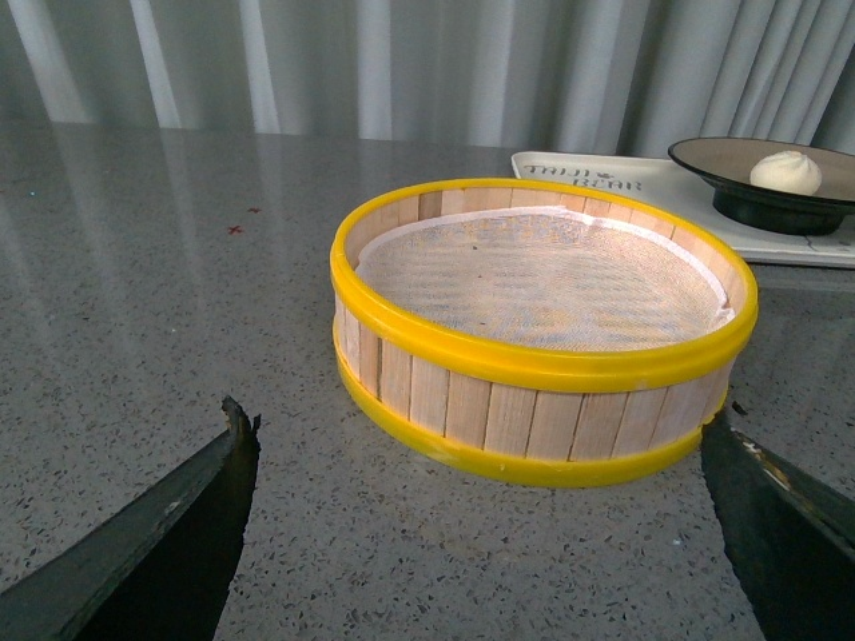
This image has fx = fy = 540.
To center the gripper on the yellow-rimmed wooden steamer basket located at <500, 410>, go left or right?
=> Right
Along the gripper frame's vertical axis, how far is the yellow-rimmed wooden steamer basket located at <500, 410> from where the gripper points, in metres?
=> 0.065 m down
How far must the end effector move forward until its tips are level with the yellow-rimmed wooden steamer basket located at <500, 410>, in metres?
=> 0.090 m
